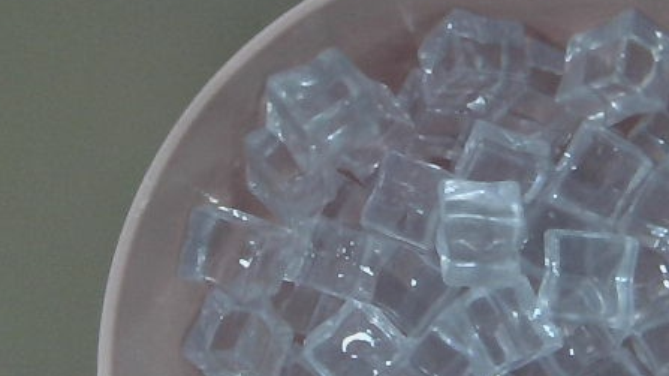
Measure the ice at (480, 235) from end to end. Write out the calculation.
Actual size ≈ 2.9 cm
Opposite edges: (480, 182), (480, 285)
Size in the image = 285 - 182 = 103 px
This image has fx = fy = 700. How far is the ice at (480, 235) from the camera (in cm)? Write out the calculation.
Depth = focal length × actual size / size in the image = 700 × 2.9 / 103 = 19.7 cm
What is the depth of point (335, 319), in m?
0.20
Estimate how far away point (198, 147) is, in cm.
17.0
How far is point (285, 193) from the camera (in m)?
0.19
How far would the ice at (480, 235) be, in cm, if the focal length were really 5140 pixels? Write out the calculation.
Depth = focal length × actual size / size in the image = 5140 × 2.9 / 103 = 144.7 cm
